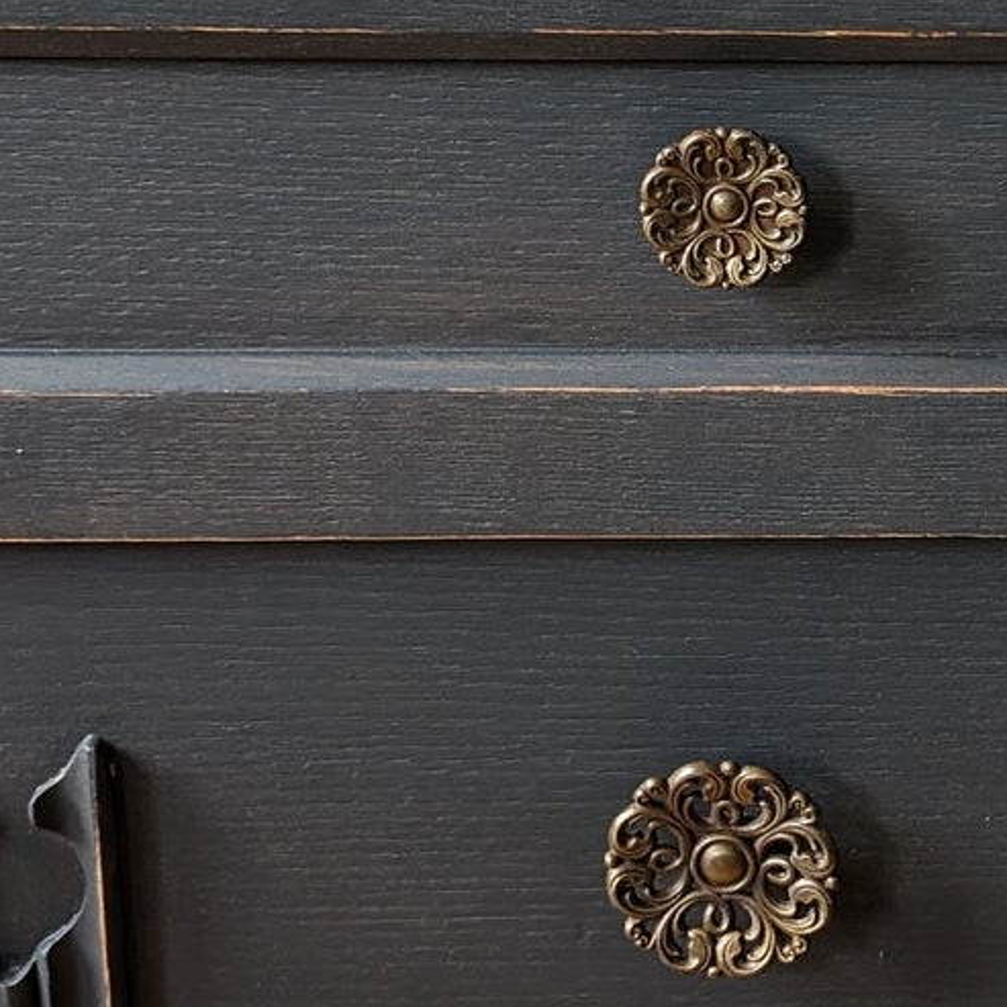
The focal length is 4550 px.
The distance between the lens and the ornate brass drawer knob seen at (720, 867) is 1.20m.
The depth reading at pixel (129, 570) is 1.18m.
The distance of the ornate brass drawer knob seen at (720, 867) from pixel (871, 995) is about 0.06m.
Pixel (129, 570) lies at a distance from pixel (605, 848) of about 0.15m.
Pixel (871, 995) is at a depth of 1.23m.
